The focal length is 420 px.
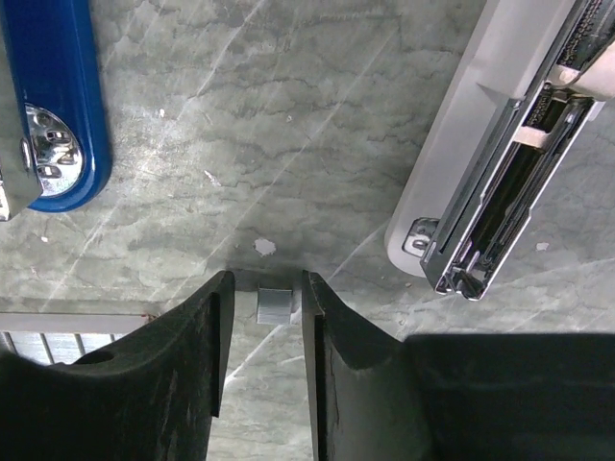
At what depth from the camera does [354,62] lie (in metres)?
0.116

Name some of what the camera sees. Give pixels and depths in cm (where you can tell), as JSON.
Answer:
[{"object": "counter", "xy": [272, 173], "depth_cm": 13.1}, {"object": "pale beige-grey bar", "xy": [483, 125]}, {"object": "blue stapler", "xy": [56, 96], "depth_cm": 10.6}]

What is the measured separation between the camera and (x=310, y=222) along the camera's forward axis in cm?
14.1

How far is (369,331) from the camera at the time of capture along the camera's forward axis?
3.45 inches

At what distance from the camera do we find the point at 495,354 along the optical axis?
3.4 cm

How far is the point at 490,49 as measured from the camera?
0.347ft

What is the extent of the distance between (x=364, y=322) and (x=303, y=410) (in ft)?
0.381

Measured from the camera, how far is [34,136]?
0.109 meters

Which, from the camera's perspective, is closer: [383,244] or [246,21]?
[246,21]

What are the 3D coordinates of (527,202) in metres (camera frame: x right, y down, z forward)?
(0.056, -0.007, 0.109)

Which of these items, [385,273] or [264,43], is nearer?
[264,43]

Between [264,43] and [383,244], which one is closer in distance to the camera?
[264,43]

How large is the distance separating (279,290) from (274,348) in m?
0.032

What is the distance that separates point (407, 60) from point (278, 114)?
0.039m

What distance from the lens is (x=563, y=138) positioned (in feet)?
0.336

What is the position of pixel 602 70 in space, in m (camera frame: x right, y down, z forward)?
(0.058, -0.031, 0.084)

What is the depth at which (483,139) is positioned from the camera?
11.0 cm

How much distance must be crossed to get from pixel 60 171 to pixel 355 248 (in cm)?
9.7
